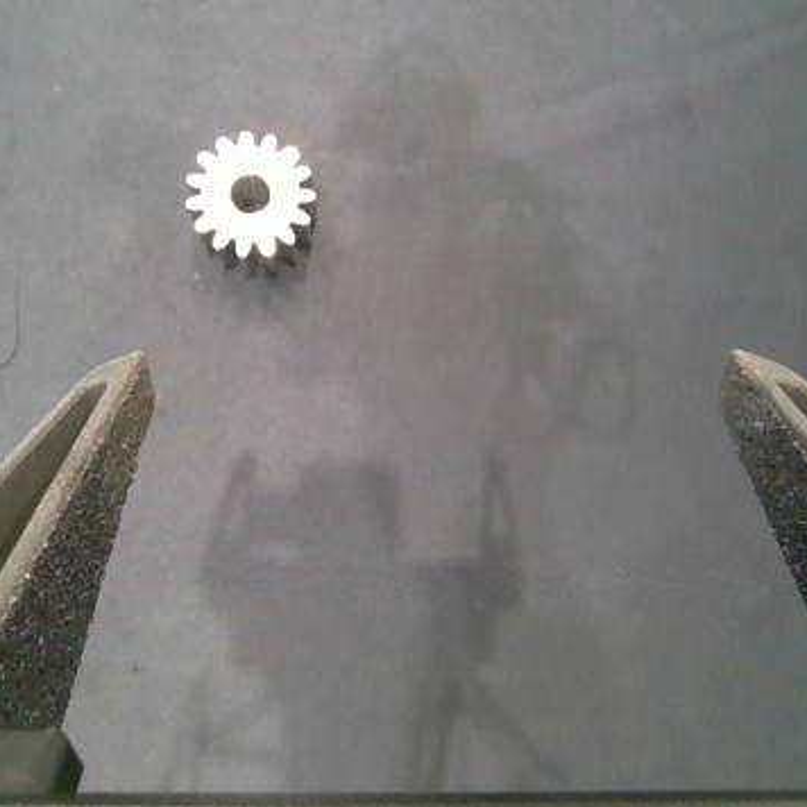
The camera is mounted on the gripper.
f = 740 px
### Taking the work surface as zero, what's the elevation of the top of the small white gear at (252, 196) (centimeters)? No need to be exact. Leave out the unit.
3

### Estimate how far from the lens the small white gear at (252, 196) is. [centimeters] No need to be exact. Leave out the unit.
30

